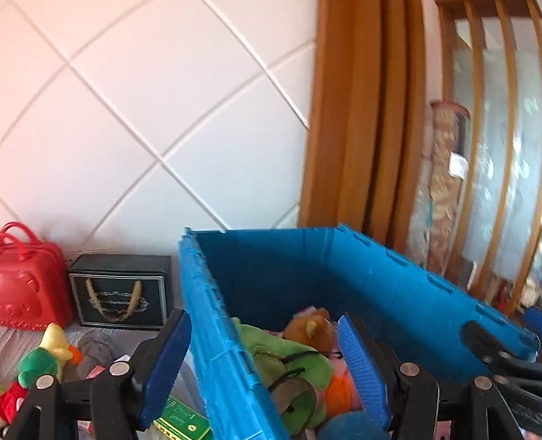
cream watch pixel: Can't see any cream watch
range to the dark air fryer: Dark air fryer not visible
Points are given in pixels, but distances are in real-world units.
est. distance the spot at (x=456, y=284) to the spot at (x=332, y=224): 997 mm
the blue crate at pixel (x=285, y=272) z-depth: 667 mm
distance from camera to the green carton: 338 mm
